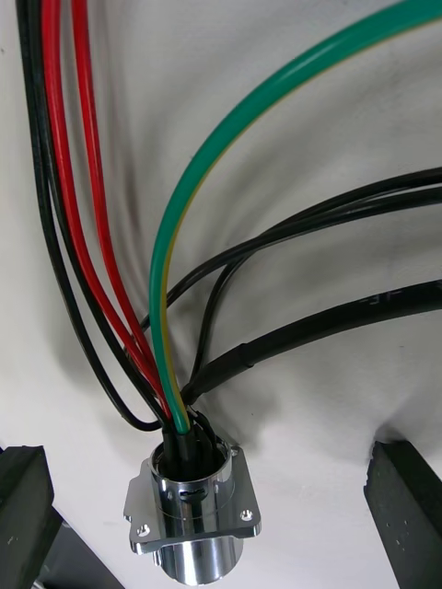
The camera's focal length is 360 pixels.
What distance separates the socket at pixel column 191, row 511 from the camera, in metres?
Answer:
Depth: 0.082 m.
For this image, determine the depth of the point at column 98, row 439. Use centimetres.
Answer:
Looks like 12.4 cm.
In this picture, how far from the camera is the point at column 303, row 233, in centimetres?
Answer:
It's roughly 6.0 cm from the lens.
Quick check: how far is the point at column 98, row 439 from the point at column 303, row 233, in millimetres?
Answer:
Around 104 mm, point to point.
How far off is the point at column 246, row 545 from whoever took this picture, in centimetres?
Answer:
The camera is 14.3 cm from the point at column 246, row 545.
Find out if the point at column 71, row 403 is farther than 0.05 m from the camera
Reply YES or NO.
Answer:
YES
